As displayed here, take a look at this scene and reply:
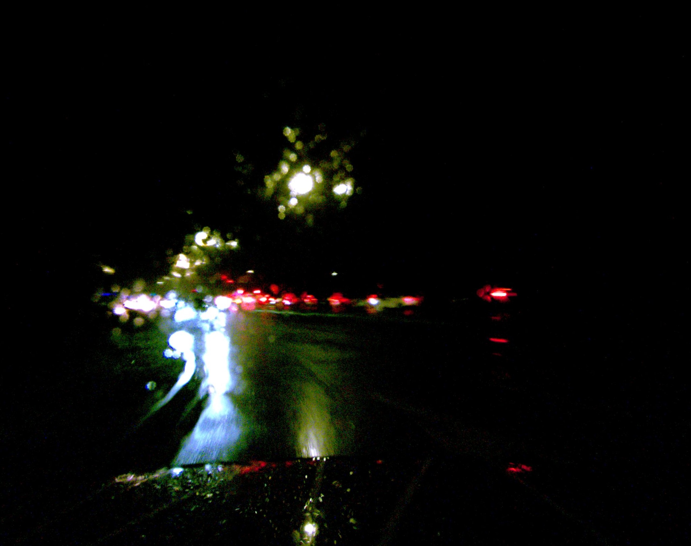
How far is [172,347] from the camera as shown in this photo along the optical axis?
936cm

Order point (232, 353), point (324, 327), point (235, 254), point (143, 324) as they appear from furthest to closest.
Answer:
point (235, 254) → point (143, 324) → point (324, 327) → point (232, 353)

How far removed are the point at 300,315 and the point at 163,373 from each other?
1669 centimetres

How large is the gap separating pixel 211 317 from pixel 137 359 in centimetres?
858

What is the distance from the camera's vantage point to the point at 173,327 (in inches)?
692

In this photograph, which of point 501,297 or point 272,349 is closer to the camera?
point 272,349

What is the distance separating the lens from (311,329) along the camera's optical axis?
13218 millimetres

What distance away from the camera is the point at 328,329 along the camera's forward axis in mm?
13968

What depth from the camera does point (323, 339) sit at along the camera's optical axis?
10.9 m

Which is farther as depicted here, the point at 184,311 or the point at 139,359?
the point at 184,311

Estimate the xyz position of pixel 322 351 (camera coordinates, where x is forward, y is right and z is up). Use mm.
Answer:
(8656, -654, -2169)

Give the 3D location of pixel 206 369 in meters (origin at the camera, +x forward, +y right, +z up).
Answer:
(7.28, -3.33, -2.30)

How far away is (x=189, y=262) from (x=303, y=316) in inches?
1996

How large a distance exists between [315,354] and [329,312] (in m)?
12.2

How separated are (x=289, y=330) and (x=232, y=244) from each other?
35053mm

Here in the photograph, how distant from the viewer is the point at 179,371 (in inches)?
255

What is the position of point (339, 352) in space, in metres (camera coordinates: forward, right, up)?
(8.49, -0.16, -2.15)

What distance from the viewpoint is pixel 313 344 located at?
10.2 metres

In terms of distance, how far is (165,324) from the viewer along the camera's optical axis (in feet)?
64.9

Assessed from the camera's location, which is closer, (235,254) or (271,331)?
(271,331)

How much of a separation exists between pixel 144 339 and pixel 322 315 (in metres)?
10.9

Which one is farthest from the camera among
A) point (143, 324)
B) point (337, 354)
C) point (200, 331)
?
point (143, 324)

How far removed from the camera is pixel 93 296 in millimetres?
17724
